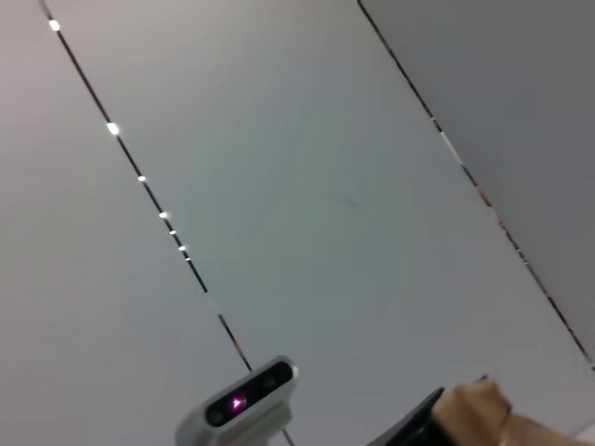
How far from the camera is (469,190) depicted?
0.811 m

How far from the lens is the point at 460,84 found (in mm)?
735

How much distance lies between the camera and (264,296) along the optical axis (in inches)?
30.27

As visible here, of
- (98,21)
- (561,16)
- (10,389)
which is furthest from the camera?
(98,21)

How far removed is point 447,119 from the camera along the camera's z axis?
2.623 ft

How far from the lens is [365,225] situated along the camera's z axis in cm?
79.5

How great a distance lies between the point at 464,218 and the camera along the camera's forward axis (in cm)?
80.4

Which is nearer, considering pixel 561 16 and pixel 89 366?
pixel 561 16

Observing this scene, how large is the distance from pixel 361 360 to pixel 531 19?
1.513 feet

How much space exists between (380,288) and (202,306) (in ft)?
0.806

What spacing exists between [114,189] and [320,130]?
299mm

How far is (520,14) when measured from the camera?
1.931 ft

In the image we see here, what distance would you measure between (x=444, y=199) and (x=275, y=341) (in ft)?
1.024

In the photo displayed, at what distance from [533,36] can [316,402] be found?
0.511 m

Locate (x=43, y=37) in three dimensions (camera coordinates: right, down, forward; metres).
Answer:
(-0.370, -0.266, 0.808)

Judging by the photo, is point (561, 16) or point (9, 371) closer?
point (561, 16)

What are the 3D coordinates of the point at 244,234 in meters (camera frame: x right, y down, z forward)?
(-0.082, 0.014, 0.781)

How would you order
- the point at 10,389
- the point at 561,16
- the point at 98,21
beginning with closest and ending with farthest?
the point at 561,16
the point at 10,389
the point at 98,21

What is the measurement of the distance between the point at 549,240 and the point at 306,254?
317mm

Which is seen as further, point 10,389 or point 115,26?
point 115,26

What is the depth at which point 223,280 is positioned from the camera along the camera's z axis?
2.522 ft

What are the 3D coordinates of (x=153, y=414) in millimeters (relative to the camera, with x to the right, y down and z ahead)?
(-194, 247, 735)

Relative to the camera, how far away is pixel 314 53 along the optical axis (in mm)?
833
